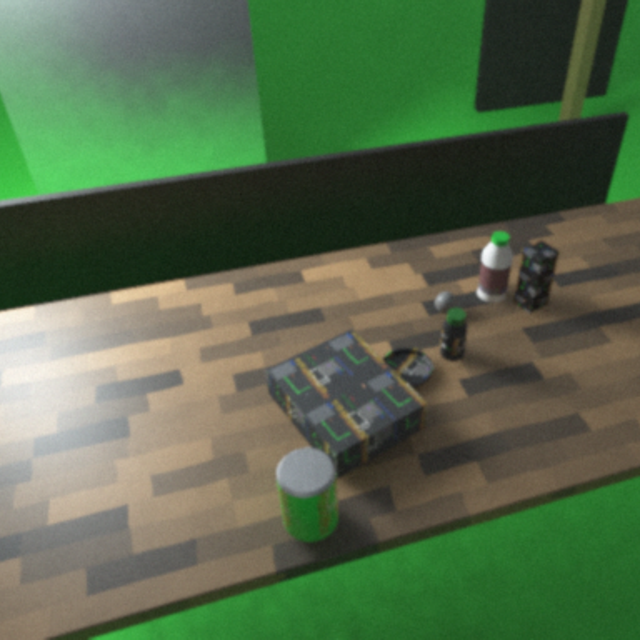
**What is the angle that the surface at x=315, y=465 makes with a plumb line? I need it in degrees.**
Roughly 90°

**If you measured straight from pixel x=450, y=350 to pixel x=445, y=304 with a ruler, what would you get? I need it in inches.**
Roughly 4.4 inches

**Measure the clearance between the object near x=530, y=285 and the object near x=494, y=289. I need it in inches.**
Roughly 0.7 inches

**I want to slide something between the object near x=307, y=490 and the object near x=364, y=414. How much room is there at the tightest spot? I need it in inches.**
Roughly 1.3 inches

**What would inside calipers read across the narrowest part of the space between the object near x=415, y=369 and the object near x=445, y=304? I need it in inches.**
Roughly 4.2 inches

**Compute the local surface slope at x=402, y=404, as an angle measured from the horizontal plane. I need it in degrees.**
Roughly 1°

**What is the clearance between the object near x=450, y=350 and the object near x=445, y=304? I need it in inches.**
Roughly 2.7 inches

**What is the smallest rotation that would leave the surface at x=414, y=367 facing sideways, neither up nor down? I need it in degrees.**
Roughly 89°

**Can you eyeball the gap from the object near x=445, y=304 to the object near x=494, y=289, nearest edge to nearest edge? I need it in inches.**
Roughly 2.3 inches

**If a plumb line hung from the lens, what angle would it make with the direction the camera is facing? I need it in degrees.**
Roughly 48°

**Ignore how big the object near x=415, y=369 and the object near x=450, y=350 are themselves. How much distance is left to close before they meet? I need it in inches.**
Roughly 1.0 inches

